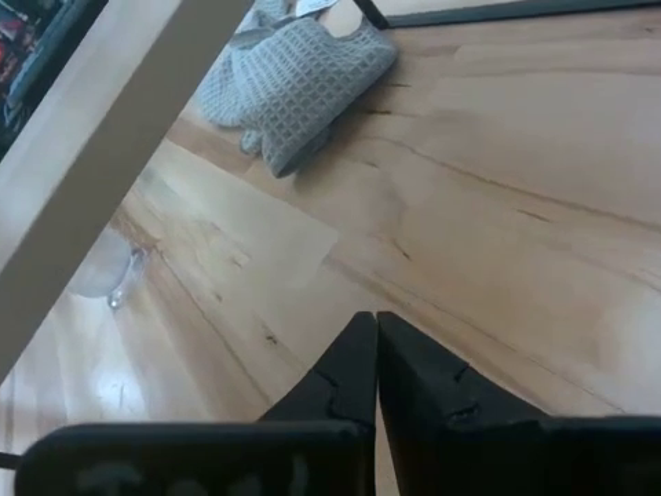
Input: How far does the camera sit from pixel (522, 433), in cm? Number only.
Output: 4
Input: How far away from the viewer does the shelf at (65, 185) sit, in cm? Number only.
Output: 9
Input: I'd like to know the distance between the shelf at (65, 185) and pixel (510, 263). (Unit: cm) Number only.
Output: 15
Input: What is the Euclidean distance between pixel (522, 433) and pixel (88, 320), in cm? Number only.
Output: 52
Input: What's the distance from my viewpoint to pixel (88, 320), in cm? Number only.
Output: 47
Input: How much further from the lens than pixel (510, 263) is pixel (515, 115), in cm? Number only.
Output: 3
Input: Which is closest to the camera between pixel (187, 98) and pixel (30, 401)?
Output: pixel (187, 98)
